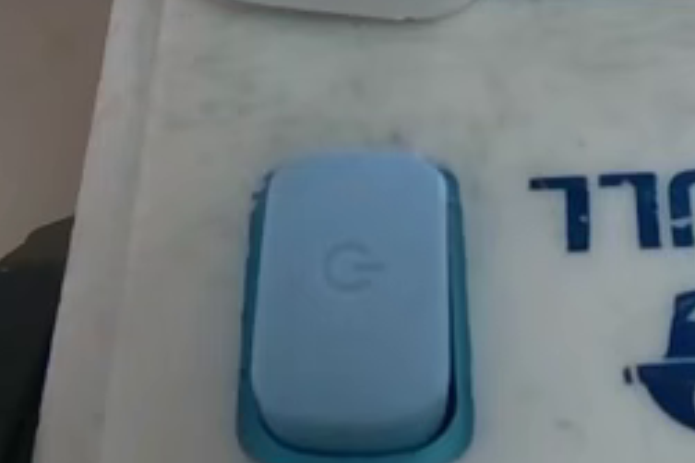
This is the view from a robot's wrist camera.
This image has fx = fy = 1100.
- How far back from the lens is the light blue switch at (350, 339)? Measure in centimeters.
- Around 6.3 centimeters.
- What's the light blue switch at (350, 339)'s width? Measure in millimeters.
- Close to 12 millimeters.
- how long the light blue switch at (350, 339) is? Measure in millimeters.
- Best guess, 19 millimeters.
